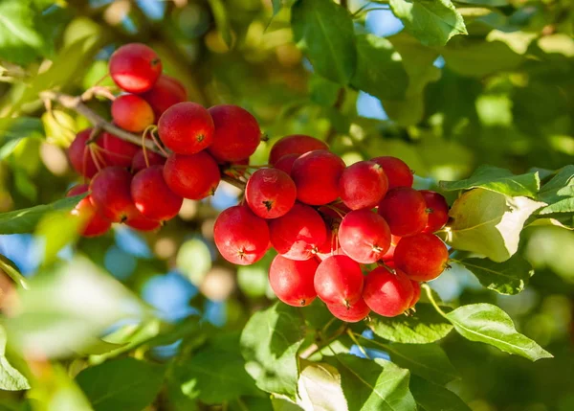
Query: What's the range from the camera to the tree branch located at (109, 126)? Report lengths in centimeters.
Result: 46.9 centimeters
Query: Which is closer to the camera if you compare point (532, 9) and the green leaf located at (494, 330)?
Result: the green leaf located at (494, 330)
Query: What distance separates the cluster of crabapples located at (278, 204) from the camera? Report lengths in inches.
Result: 15.3 inches
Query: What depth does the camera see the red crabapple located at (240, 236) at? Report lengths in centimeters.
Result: 39.4 centimeters
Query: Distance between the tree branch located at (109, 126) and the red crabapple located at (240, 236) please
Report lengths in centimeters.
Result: 11.1 centimeters
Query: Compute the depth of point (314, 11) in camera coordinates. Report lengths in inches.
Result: 18.4 inches
